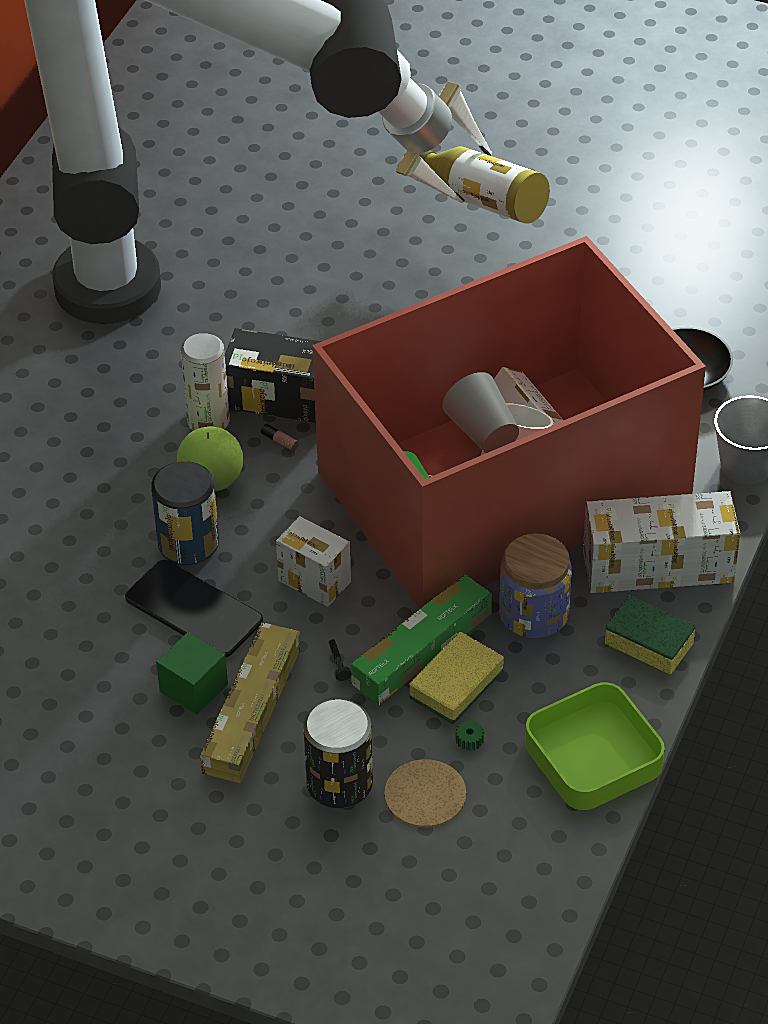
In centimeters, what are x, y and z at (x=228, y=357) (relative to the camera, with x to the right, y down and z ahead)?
(-19.3, -19.2, 340.2)

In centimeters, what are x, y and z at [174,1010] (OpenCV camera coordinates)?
(-29.6, 70.5, 386.8)

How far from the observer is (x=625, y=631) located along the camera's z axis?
316.0 centimetres

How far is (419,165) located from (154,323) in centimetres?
41.6

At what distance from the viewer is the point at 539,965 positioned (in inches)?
114.08

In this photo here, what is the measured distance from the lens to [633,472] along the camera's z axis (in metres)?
3.25

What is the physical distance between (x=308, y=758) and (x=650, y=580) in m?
0.50

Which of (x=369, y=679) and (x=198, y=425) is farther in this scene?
(x=198, y=425)

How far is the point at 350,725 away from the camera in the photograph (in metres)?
2.98

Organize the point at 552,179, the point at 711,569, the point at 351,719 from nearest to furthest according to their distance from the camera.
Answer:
1. the point at 351,719
2. the point at 711,569
3. the point at 552,179

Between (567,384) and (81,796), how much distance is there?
854mm

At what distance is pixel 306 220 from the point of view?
3.69 metres

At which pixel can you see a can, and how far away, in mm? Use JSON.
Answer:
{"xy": [185, 512], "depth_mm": 3206}

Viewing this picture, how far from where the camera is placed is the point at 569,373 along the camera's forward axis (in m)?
3.48

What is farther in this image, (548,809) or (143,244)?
(143,244)

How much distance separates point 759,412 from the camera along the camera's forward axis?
335.9cm

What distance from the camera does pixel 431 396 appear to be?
3378 millimetres

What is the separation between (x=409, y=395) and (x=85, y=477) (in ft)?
1.35
